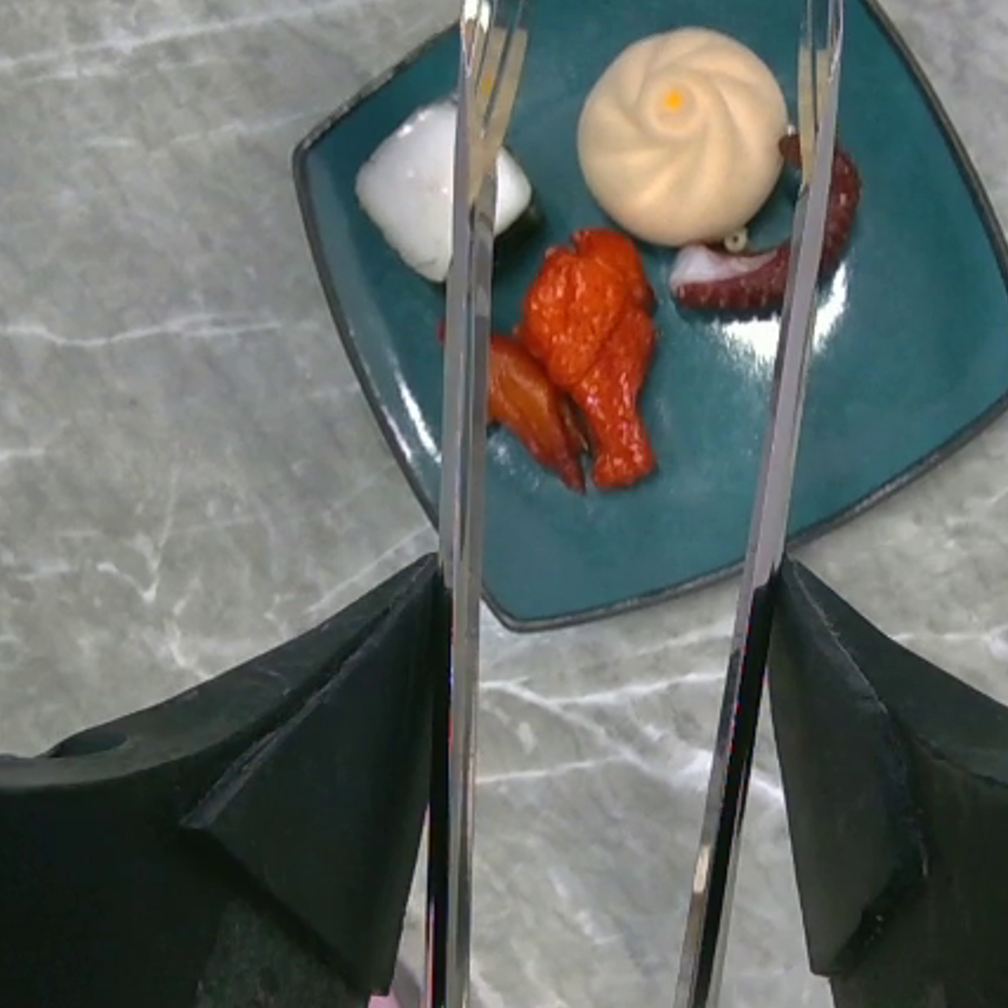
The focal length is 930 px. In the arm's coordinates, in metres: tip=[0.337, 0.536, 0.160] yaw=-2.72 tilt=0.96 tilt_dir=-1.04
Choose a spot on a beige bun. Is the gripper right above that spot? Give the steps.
Beige bun: at (683, 119)
Going straight down, the gripper lands at: (691, 557)
Offset right in the picture ≈ 0.001 m
Offset up in the picture ≈ 0.116 m
Picture right, in the arm's axes = (cos(yaw), sin(yaw)) = (cos(-2.72), sin(-2.72)) = (-0.912, -0.409)
Picture up, in the arm's axes = (-sin(yaw), cos(yaw)) = (0.409, -0.912)
Move = offset right × picture right + offset up × picture up = 0.001 × (-0.912, -0.409) + 0.116 × (0.409, -0.912) = (0.047, -0.106) m
New position = tip + move = (0.337, 0.536) + (0.047, -0.106) = (0.384, 0.430) m
Length of the move = √(0.047² + (-0.106)²) = 0.116 m
Lined up (within 0.02 m)? 0.116 ≥ 0.02, so no
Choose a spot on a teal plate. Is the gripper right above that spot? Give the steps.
Teal plate: at (924, 350)
Going straight down, the gripper lands at: (691, 557)
Offset right in the picture ≈ 0.065 m
Offset up in the picture ≈ 0.057 m
Picture right, in the arm's axes = (cos(yaw), sin(yaw)) = (cos(-2.72), sin(-2.72)) = (-0.912, -0.409)
Picture up, in the arm's axes = (-sin(yaw), cos(yaw)) = (0.409, -0.912)
Move = offset right × picture right + offset up × picture up = 0.065 × (-0.912, -0.409) + 0.057 × (0.409, -0.912) = (-0.036, -0.079) m
New position = tip + move = (0.337, 0.536) + (-0.036, -0.079) = (0.301, 0.457) m
Length of the move = √((-0.036)² + (-0.079)²) = 0.087 m
Lined up (within 0.02 m)? 0.087 ≥ 0.02, so no
